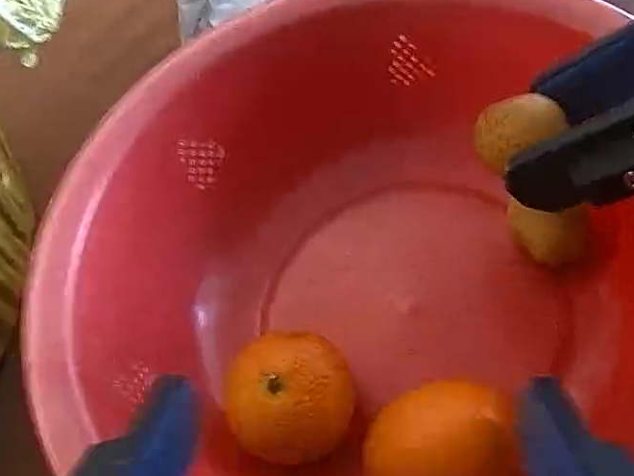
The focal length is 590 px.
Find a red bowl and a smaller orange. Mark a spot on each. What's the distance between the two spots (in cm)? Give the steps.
Red bowl: at (87, 235), depth: about 15.3 cm
Smaller orange: at (289, 398), depth: about 14.4 cm
Offset in the image plane: about 7.1 cm
Depth offset = 15.3 - 14.4 = 0.9 cm
Total distance = sqrt(offset in the image plane^2 + depth offset^2) = sqrt(7.1^2 + 0.9^2) = 7.2 cm
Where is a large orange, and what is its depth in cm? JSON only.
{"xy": [443, 451], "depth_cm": 12.7}
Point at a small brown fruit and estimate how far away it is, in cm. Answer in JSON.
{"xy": [510, 129], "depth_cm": 14.8}
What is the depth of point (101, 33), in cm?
31.3
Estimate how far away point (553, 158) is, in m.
0.129
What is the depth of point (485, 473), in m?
0.127
